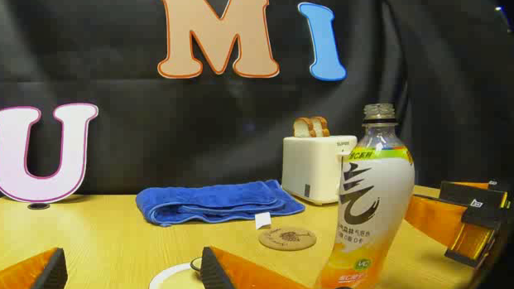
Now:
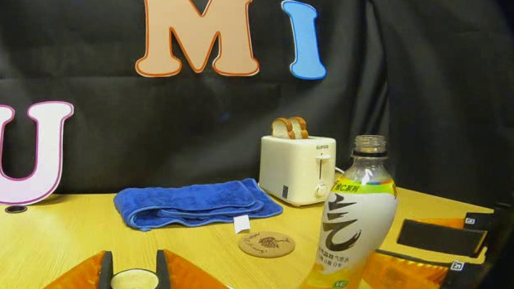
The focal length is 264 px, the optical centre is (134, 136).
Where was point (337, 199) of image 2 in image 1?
[351, 167]
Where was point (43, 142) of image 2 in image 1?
[68, 143]
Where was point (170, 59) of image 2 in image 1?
[191, 61]
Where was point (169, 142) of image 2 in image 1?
[192, 144]
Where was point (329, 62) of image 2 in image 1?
[348, 63]
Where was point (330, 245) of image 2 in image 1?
[349, 218]
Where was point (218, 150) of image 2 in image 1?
[241, 151]
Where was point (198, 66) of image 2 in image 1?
[219, 68]
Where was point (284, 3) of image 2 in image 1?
[300, 6]
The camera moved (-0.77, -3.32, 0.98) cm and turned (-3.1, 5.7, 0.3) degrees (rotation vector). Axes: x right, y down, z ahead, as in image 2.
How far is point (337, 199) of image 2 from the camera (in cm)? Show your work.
In image 1: (351, 167)
Lens distortion: too large to triangulate
Estimated depth ≈ 14.0 cm
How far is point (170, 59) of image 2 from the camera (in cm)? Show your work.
In image 1: (191, 61)
Lens distortion: too large to triangulate
Estimated depth ≈ 62.4 cm
